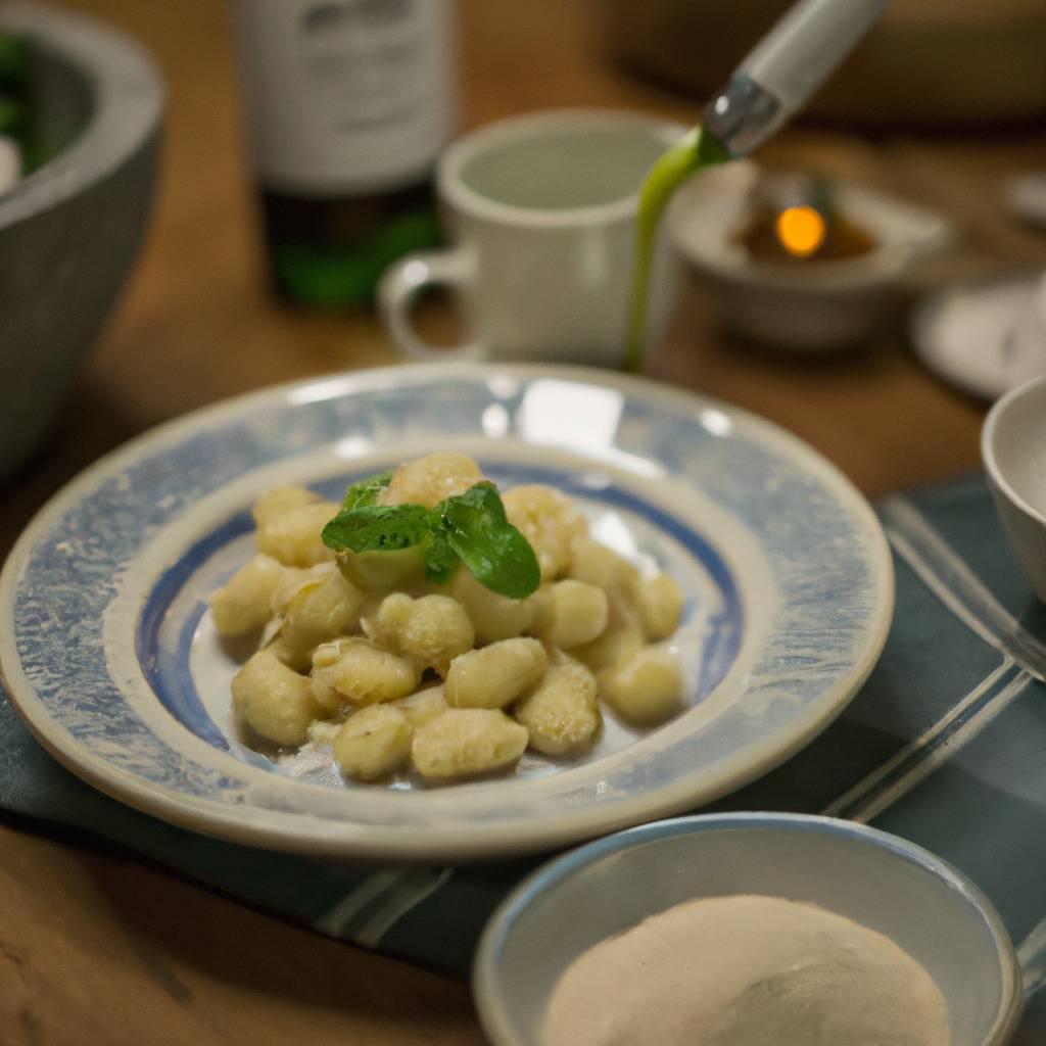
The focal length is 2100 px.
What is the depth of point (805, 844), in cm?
51.6
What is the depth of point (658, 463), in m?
0.66
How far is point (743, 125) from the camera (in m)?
0.66
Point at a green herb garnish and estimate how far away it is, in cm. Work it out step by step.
Location: (441, 535)
Edges: (341, 511), (535, 559)
Span in pixels = sqrt((535 - 341)^2 + (559 - 511)^2) = 200 px
True span: about 5.4 cm
Distance = focal length * true span / span in pixels = 2100 * 5.4 / 200 = 56.7 cm
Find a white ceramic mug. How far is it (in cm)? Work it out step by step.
Location: (541, 238)
Edges: (429, 358), (653, 120)
Span in pixels = sqrt((653 - 429)^2 + (358 - 120)^2) = 327 px
True span: about 11.6 cm
Distance = focal length * true span / span in pixels = 2100 * 11.6 / 327 = 74.5 cm
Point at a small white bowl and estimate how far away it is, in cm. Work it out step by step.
Location: (810, 287)
Edges: (673, 238), (906, 278)
Span in pixels = sqrt((906 - 673)^2 + (278 - 238)^2) = 236 px
True span: about 8.6 cm
Distance = focal length * true span / span in pixels = 2100 * 8.6 / 236 = 76.5 cm
